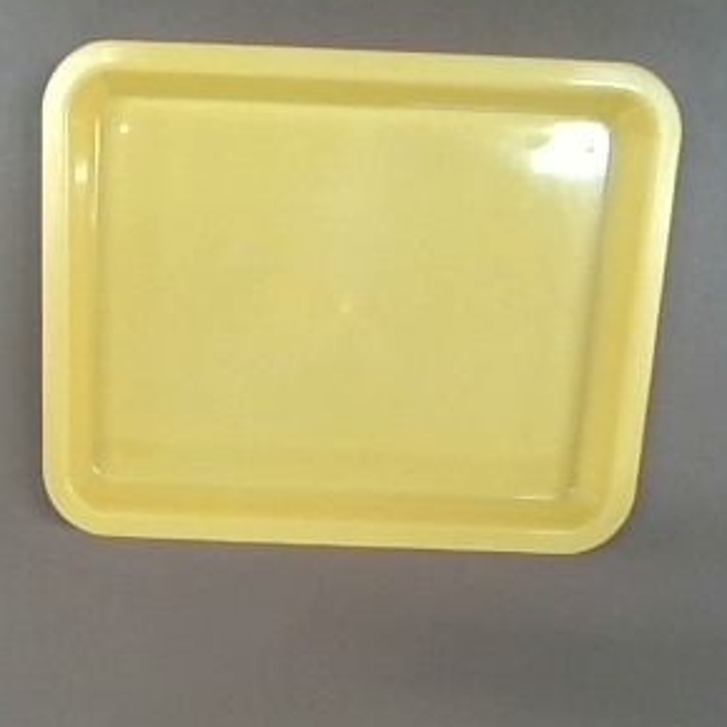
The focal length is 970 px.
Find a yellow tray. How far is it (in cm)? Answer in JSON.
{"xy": [359, 63], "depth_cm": 49.6}
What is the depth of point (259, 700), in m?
0.60
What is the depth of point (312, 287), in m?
0.55
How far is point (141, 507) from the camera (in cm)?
55.4
